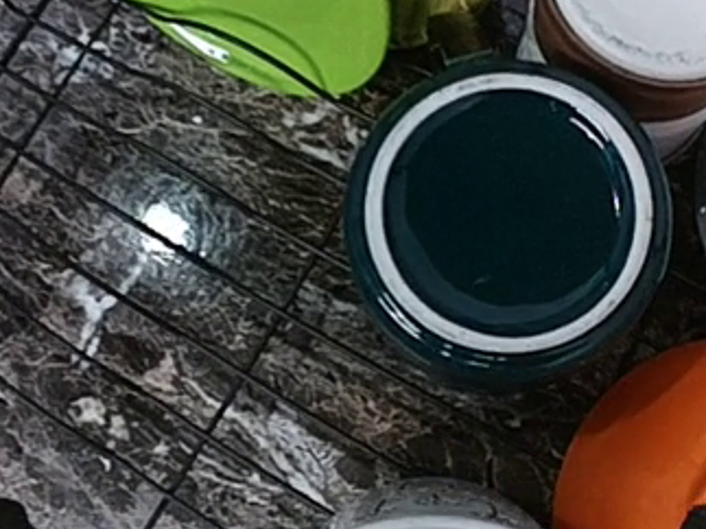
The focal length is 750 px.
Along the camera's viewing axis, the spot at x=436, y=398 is 27.5 centimeters out.
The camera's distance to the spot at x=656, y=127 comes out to 20.9 centimeters.
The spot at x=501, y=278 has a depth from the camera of 17.3 centimeters.
